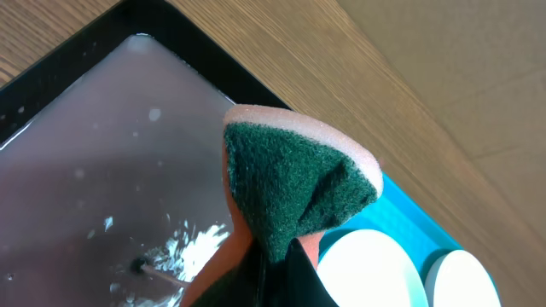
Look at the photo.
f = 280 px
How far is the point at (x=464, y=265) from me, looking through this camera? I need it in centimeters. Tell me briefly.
Measured from the camera, the point at (x=464, y=265) is 39.9 cm away.
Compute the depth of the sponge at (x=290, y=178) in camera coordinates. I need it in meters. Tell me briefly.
The sponge at (x=290, y=178) is at a depth of 0.083 m.
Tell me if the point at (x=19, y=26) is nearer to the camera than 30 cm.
Yes
